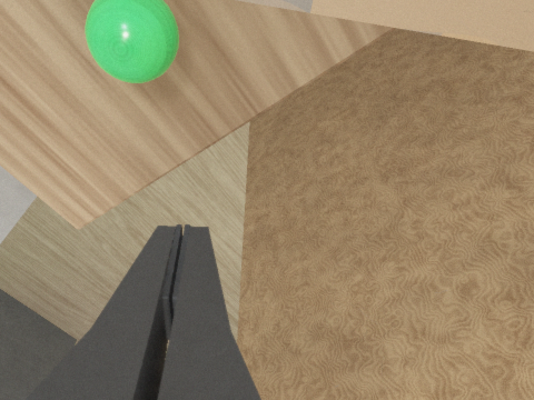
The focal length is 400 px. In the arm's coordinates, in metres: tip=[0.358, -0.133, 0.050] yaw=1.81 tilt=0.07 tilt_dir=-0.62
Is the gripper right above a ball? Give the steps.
Ball: pixel (132, 38)
Where the gripper would land: (215, 108)
Offset right in the image ≈ -0.028 m
Offset up in the image ≈ 0.045 m
Image right, in the arm's axes = (cos(yaw), sin(yaw)) = (cos(1.81), sin(1.81)) = (-0.237, 0.972)
Image up, in the arm's axes = (-sin(yaw), cos(yaw)) = (-0.972, -0.237)
Move = offset right × image right + offset up × image up = -0.028 × (-0.237, 0.972) + 0.045 × (-0.972, -0.237) = (-0.037, -0.038) m
Target = tip + move = (0.358, -0.133) + (-0.037, -0.038) = (0.321, -0.171) m
Distance to move = √((-0.037)² + (-0.038)²) = 0.053 m
Lined up (within 0.02 m)? 0.053 ≥ 0.02, so no
